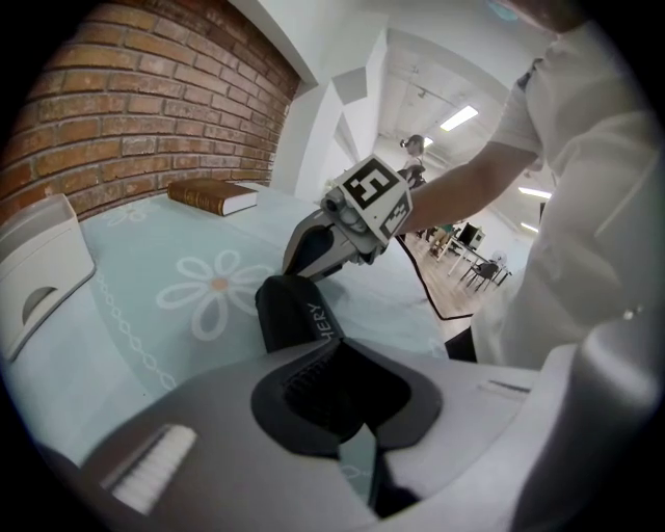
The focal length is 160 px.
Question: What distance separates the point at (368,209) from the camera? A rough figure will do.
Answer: 17 centimeters

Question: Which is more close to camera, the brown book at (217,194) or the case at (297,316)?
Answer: The case

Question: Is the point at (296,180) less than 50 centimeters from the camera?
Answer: No

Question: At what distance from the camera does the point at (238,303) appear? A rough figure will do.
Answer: 16 centimeters

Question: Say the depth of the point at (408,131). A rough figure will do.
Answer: 346 centimeters

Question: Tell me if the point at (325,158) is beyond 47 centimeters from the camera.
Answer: Yes

